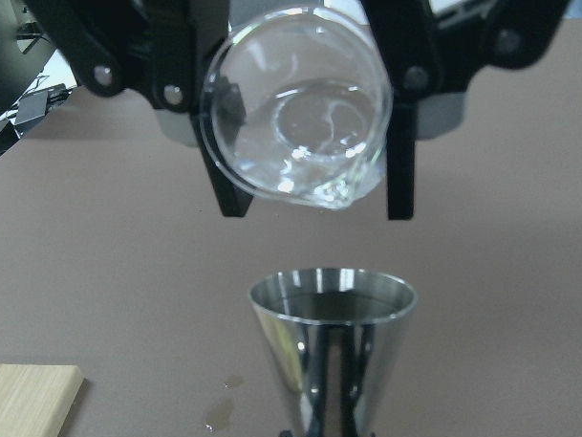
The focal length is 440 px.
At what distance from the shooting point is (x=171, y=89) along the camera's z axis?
0.125 meters

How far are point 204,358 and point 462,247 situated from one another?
0.276m

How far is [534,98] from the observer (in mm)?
724

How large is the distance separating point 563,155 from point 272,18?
58.8 cm

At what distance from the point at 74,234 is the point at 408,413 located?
0.402 m

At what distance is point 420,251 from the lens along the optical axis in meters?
0.452

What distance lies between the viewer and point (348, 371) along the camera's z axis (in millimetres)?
113

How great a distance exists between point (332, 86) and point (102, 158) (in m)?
0.597

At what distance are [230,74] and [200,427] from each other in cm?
27.6

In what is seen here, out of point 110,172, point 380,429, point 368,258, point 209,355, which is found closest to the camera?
point 380,429

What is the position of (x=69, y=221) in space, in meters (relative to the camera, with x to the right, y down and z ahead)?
(-0.263, 0.003, 0.530)

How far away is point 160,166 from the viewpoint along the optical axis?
2.037ft

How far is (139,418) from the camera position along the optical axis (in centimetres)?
32.9

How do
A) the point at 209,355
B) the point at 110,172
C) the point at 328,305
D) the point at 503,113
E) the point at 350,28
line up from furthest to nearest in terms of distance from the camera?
the point at 503,113 → the point at 110,172 → the point at 209,355 → the point at 328,305 → the point at 350,28

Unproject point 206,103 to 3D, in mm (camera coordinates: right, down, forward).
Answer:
(-25, -34, 131)

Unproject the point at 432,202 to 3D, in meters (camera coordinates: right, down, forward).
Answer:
(0.166, -0.019, 0.519)

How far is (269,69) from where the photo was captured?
129mm

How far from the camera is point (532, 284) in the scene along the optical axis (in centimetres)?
40.9

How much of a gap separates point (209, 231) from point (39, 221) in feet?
0.698

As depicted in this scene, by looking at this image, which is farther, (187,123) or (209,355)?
(209,355)

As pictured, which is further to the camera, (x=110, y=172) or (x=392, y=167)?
(x=110, y=172)

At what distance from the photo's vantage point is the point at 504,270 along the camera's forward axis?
0.426 m

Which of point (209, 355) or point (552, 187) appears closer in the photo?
point (209, 355)
